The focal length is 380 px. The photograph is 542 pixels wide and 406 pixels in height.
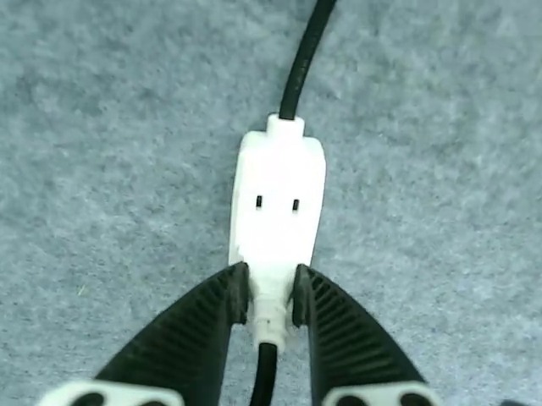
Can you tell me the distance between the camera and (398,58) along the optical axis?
0.117 m

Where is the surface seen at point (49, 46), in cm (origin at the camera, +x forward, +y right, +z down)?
(11.9, -7.2, -4.9)

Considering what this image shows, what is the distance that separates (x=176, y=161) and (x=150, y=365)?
0.075m

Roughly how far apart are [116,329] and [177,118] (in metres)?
0.110

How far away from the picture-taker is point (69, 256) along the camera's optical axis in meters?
0.160

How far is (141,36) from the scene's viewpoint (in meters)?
0.117

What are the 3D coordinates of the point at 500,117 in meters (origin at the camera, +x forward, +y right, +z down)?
(0.124, 0.071, -0.028)

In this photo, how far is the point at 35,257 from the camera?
16.0cm

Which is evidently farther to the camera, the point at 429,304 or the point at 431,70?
the point at 429,304

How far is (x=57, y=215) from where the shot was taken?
150 millimetres

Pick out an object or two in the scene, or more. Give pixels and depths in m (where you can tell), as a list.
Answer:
- small white plug (269, 315)
- white outlet socket (279, 204): 0.119 m

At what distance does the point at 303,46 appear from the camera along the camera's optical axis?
11.5cm

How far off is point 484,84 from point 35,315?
0.206 metres

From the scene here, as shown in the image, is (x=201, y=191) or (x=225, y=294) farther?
(x=201, y=191)

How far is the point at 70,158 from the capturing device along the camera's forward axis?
0.452ft

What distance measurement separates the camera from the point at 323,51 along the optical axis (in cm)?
11.7

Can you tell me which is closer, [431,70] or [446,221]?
[431,70]
